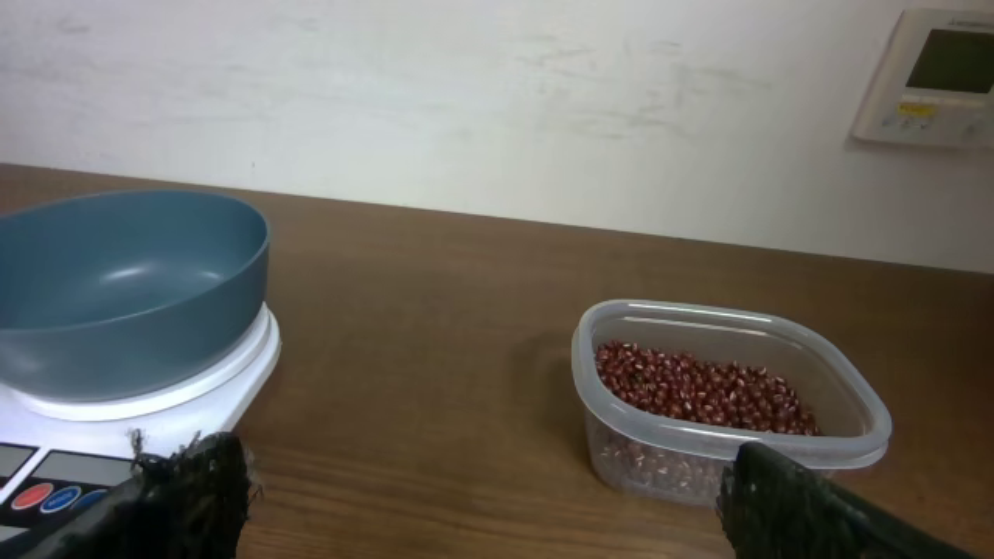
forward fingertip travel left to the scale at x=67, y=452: 12.5 cm
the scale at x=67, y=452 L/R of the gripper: left
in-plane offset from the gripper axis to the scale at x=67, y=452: left 22.2 cm / down 11.9 cm
